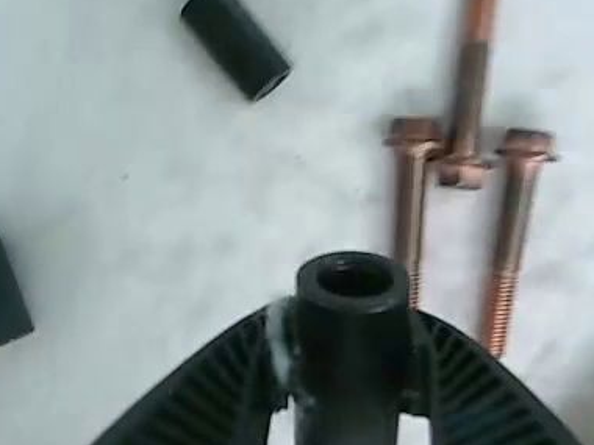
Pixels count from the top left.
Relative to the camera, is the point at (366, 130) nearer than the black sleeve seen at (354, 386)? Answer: no
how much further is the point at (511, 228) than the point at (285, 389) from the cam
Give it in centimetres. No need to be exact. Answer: about 9 cm
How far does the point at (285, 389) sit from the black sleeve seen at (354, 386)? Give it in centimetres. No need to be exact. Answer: about 1 cm
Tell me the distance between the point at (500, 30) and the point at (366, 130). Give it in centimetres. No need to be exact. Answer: about 5 cm
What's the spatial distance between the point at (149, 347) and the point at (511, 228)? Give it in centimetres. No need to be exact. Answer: about 12 cm
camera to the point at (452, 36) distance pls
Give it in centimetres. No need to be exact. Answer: about 21 cm
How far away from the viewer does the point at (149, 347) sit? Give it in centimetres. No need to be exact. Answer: about 22 cm
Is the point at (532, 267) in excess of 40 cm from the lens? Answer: no
